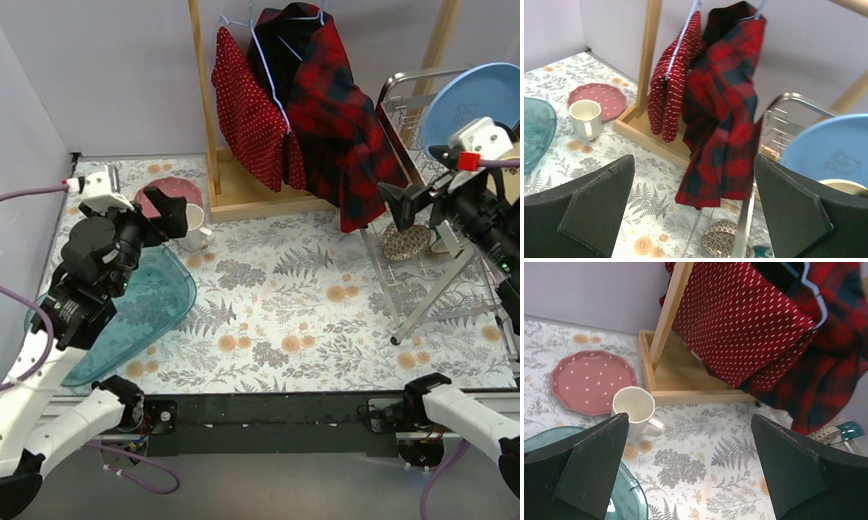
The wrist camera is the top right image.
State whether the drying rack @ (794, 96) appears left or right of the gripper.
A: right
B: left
A
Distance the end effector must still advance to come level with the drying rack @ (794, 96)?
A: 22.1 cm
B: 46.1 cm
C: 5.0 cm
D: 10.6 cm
A
